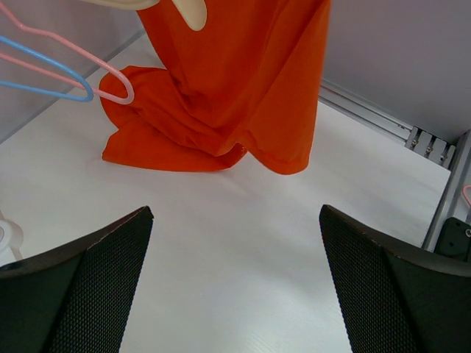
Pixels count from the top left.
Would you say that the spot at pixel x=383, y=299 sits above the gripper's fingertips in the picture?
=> no
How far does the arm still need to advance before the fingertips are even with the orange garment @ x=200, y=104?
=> 341 millimetres
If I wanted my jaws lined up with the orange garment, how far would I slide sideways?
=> left: 63 millimetres
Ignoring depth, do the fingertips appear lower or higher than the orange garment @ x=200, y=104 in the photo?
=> lower
